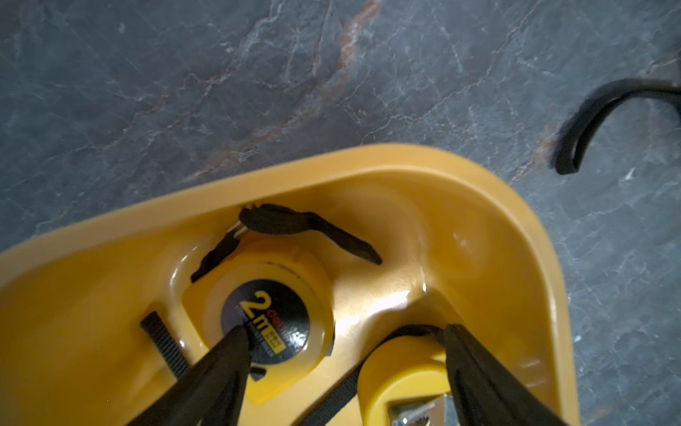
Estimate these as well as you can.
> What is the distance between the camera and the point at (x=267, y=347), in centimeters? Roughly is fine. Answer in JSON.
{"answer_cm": 9}
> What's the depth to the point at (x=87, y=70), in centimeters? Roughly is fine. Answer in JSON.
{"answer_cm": 10}
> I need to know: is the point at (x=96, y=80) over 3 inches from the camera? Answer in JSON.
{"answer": true}
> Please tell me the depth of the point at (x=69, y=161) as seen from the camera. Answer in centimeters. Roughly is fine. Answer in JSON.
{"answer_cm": 11}
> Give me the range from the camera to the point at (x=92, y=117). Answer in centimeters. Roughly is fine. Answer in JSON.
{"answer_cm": 11}
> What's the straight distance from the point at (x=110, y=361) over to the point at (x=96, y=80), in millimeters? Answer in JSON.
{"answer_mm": 109}
